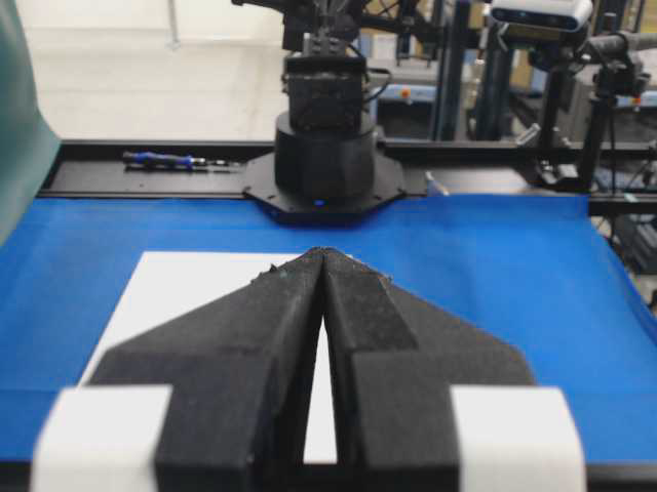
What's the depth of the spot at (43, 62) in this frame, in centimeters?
403.6 centimeters
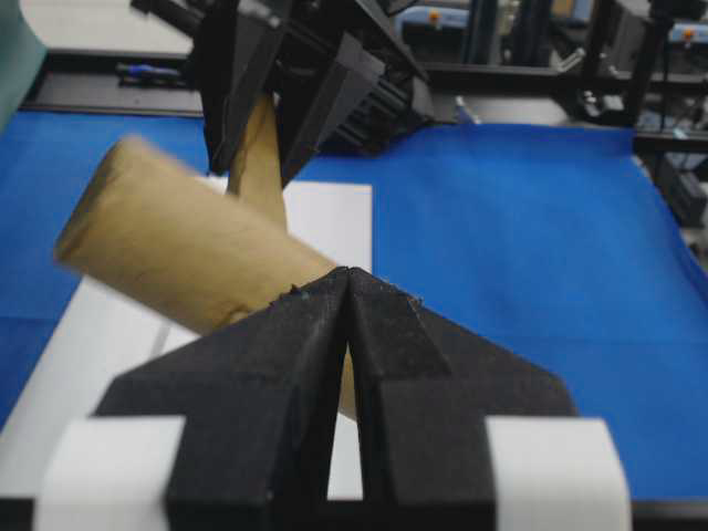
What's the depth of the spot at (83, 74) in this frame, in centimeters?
85.8 centimeters
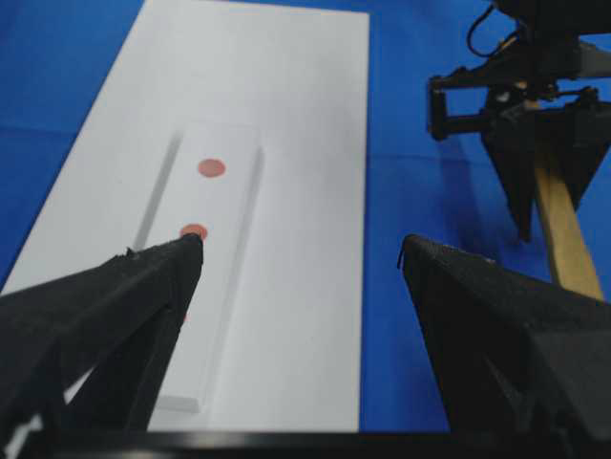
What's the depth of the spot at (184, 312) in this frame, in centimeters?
15.6 centimeters
